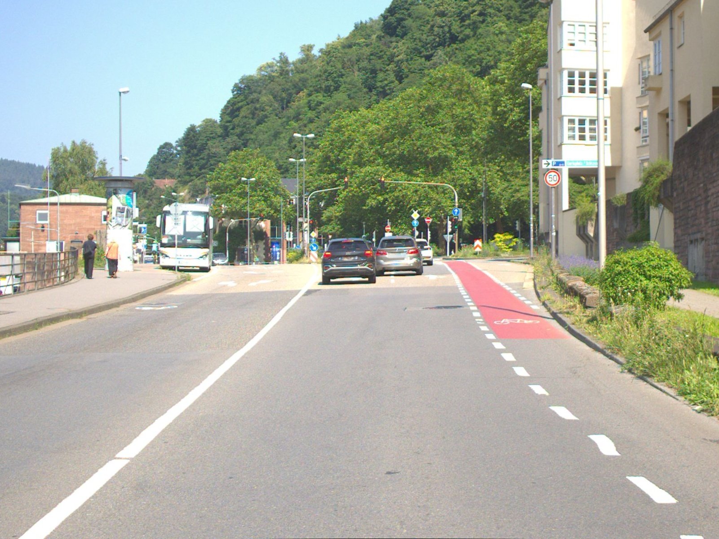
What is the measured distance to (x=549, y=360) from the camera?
1919cm

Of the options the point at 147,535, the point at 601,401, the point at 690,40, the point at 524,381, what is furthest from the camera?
the point at 690,40

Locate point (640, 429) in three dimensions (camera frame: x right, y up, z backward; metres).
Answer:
(2.35, -1.33, -12.86)

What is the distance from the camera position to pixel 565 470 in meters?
10.4

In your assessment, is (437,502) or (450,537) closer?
(450,537)

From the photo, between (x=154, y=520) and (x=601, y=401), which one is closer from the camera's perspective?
(x=154, y=520)

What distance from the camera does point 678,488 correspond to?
9.75m

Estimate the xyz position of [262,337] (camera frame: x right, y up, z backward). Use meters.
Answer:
(-1.53, -1.07, -24.35)

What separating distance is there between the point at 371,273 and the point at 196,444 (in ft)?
126

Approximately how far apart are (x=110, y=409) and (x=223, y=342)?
9.24 metres

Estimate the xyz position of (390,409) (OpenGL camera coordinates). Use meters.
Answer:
(0.28, -1.27, -14.08)

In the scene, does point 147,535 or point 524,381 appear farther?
point 524,381

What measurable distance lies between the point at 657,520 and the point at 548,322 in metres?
18.7

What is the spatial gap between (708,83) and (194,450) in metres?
43.3

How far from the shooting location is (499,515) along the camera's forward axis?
28.5 feet

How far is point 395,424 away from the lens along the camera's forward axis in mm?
12973

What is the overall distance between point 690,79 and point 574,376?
40.0m

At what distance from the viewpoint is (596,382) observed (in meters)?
16.8

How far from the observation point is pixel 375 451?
1114cm

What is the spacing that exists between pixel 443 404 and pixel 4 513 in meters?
6.43

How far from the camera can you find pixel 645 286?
77.2 ft

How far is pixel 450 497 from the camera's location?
932 cm

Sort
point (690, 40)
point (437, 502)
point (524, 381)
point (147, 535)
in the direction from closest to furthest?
point (147, 535), point (437, 502), point (524, 381), point (690, 40)
